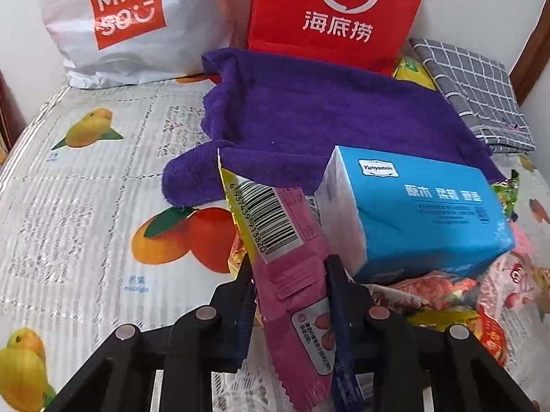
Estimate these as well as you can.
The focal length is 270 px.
the white plastic shopping bag depth estimate (millimeters)	205
the pink packet at (279, 232) - width (millimeters)	27
the blue tissue pack at (396, 216) ↔ the pink packet at (279, 232) distance (millimeters)	79
